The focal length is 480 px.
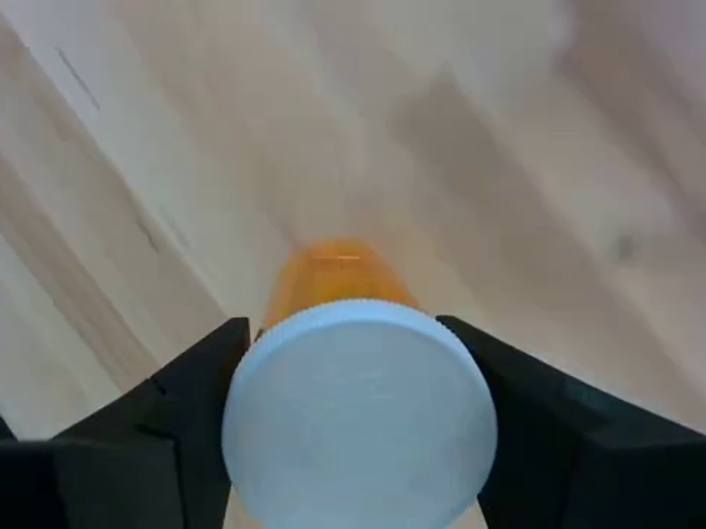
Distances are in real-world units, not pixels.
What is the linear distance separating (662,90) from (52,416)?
302mm

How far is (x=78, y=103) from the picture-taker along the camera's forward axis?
0.205 metres

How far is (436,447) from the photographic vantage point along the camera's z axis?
0.248 feet

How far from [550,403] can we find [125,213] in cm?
19.6

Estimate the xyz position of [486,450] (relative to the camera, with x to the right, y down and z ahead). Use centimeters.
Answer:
(2.1, 2.9, 7.7)

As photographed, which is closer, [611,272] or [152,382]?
[152,382]

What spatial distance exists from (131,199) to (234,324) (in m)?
0.139

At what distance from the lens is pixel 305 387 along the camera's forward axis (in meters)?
0.072

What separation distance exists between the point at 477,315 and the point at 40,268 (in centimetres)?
20.5

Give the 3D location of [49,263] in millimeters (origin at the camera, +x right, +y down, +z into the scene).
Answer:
(-148, 0, 218)

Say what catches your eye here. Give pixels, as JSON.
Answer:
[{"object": "orange bottle", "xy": [334, 287]}]

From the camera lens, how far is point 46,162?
21.1 centimetres

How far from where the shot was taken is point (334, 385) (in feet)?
0.237

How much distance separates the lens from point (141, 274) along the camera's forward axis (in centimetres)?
21.2

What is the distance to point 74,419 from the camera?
229mm

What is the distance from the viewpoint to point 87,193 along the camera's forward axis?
0.210 m

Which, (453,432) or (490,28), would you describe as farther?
(490,28)
